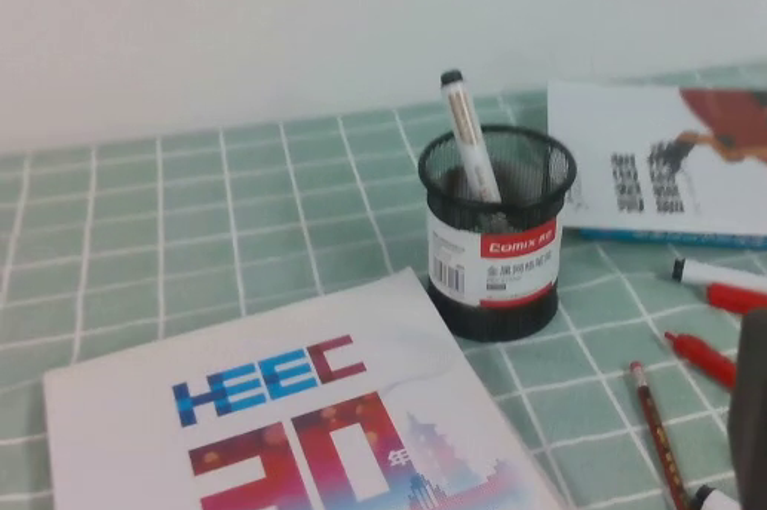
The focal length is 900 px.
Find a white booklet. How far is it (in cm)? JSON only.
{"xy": [337, 409], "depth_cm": 47.1}
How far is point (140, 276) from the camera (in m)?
0.586
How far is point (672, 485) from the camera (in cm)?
45.0
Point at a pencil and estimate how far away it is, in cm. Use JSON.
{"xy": [654, 421], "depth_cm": 48.4}
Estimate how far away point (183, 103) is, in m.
0.728
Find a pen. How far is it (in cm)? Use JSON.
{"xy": [690, 347], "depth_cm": 53.0}
